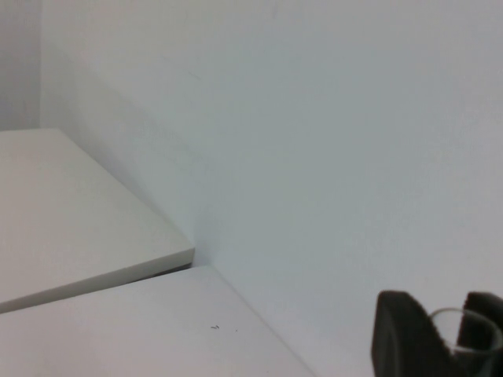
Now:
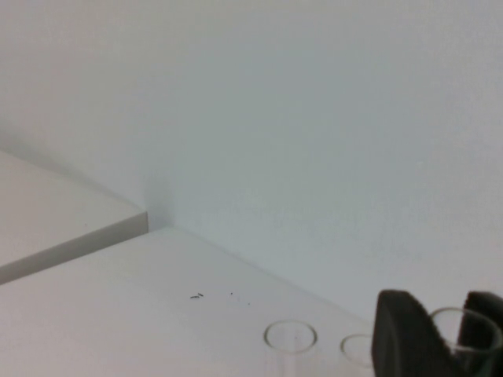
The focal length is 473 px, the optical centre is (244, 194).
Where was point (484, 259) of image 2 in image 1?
hidden
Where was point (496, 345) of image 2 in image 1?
on the gripper
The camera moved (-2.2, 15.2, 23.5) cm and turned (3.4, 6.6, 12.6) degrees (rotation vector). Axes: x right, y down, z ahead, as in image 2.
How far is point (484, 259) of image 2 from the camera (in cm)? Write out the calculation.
In image 1: hidden, so can't triangulate
Depth ≈ 33.5 cm
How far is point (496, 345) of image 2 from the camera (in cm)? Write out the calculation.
In image 1: it moves with the camera, so can't triangulate
Depth ≈ 10.0 cm
